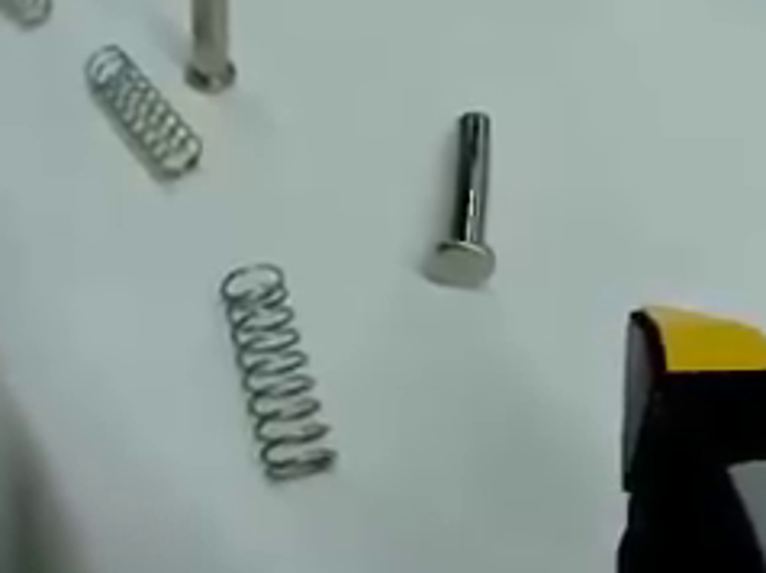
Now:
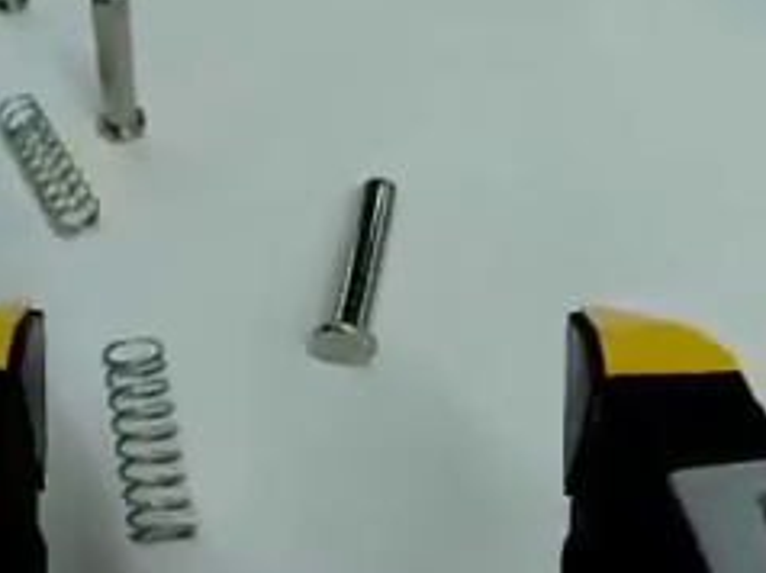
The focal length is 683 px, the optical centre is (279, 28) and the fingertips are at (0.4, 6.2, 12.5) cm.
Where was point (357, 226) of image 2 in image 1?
[458, 158]
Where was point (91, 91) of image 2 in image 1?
[180, 43]
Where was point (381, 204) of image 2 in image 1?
[481, 135]
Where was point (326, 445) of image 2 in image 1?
[441, 373]
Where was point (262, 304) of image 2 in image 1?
[371, 233]
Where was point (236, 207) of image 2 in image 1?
[335, 146]
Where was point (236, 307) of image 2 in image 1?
[347, 237]
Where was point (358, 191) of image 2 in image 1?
[455, 126]
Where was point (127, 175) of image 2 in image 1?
[223, 121]
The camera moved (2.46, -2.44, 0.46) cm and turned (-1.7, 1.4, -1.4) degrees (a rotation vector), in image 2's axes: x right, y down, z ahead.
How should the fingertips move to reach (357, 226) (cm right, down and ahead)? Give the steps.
In image 1: (458, 158)
Lens distortion: small
Corrected for the turn = (458, 158) rotated by (1.7, -1.4, 1.4) degrees = (436, 140)
Disparity in y = 140 − 226 = -86 px
Pixels from centre = 140 − 28 = 112 px
Depth = (focal length × move down − pixels from centre × move ahead) / disparity = (683 × (-2.44) − 112 × 0.46) / (-86) = (-1666.52 − 51.52) / (-86) = -1718.04 / (-86) = 20.0 cm
Right of the camera ≈ 2.4 cm
Down from the camera ≈ 6.0 cm
From the fingertips = (right, down, depth) − fingertips = (2.4, 6.0, 20.0) − (0.4, 6.2, 12.5) = (2.0, -0.2, 7.5) cm
Would closing now pinch that exact spot? no
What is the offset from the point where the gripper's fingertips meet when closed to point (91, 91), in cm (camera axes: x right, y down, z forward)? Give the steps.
In image 1: (180, 43)
Lens distortion: small
Corrected for the turn = (180, 43) rotated by (1.7, -1.4, 1.4) degrees = (163, 20)
Disparity in x = 163 − 91 = 72 px
Pixels from centre = 163 − 279 = -116 px
Depth = (focal length × move right − pixels from centre × move ahead) / disparity = (683 × 2.46 − (-116) × 0.46) / 72 = (1680.18 − (-53.36)) / 72 = 1733.54 / 72 = 24.1 cm
Right of the camera ≈ -6.8 cm
Down from the camera ≈ 2.3 cm
From the fingertips = (right, down, depth) − fingertips = (-6.8, 2.3, 24.1) − (0.4, 6.2, 12.5) = (-7.2, -3.9, 11.6) cm
Would closing now pinch that exact spot? no
